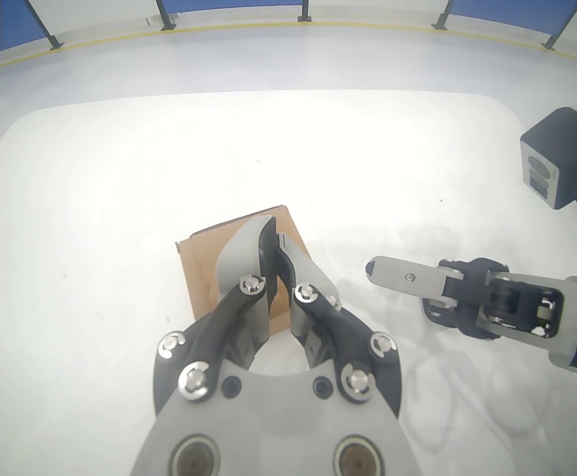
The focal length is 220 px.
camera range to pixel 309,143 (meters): 0.33
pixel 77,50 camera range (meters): 2.18
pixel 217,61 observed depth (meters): 1.85
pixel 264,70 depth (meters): 1.75
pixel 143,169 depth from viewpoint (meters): 0.31
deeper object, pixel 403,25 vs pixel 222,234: pixel 403,25
